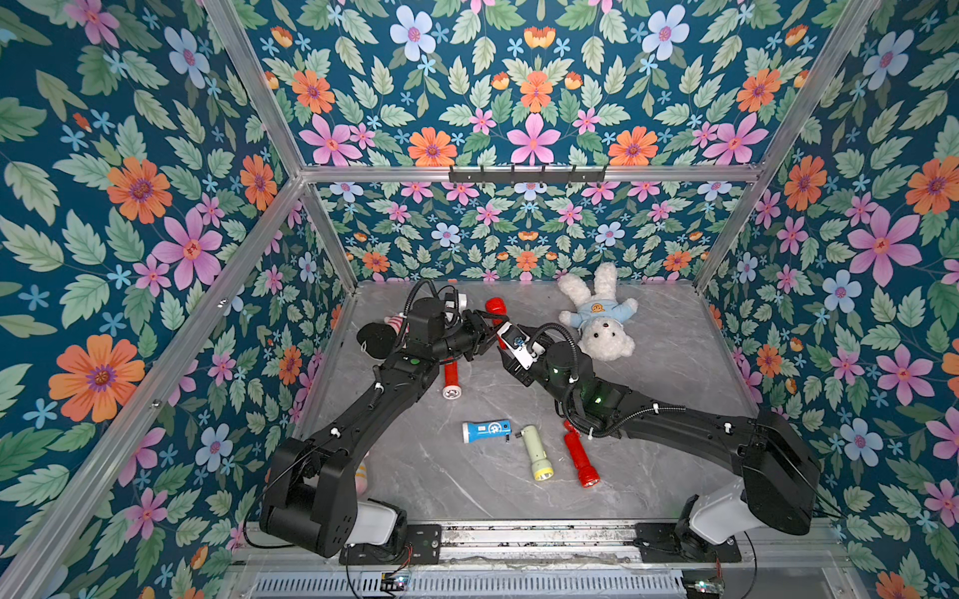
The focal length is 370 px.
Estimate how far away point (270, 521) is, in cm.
43.2
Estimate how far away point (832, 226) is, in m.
0.77
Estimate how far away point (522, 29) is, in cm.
72.2
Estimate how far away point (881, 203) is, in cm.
67.0
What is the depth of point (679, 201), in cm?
102.7
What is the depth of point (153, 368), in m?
0.57
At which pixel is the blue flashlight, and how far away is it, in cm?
(470, 431), 85.8 cm
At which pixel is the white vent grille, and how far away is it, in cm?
(469, 585), 71.2 cm
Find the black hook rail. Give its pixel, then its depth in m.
(573, 177), 0.934 m
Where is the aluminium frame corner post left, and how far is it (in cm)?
(227, 15), 68.8 cm
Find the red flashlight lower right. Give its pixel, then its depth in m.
(589, 475), 0.818 m
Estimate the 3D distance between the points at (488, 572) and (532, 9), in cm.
109.1
